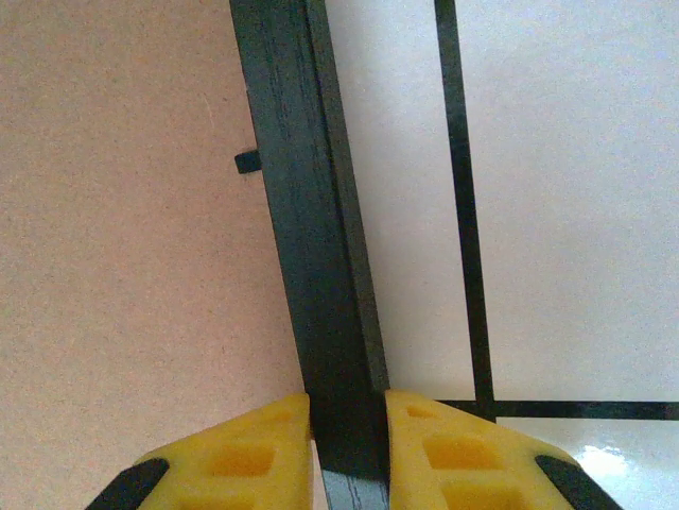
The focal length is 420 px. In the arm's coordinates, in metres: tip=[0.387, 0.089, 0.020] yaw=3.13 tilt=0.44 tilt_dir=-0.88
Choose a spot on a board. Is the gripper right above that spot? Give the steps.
Board: pixel (127, 244)
Going straight down, the gripper lands at: (348, 414)
Error right in the picture ≈ -0.064 m
Error up in the picture ≈ 0.036 m
Picture right, in the arm's axes = (cos(yaw), sin(yaw)) = (cos(3.13), sin(3.13)) = (-1.000, 0.012)
Picture up, in the arm's axes = (-sin(yaw), cos(yaw)) = (-0.012, -1.000)
Move = error right × picture right + error up × picture up = -0.064 × (-1.000, 0.012) + 0.036 × (-0.012, -1.000) = (0.064, -0.037) m
Target = tip + move = (0.387, 0.089) + (0.064, -0.037) = (0.451, 0.052) m
Distance to move = √(0.064² + (-0.037)²) = 0.074 m
Lined up (within 0.02 m)? 0.074 ≥ 0.02, so no
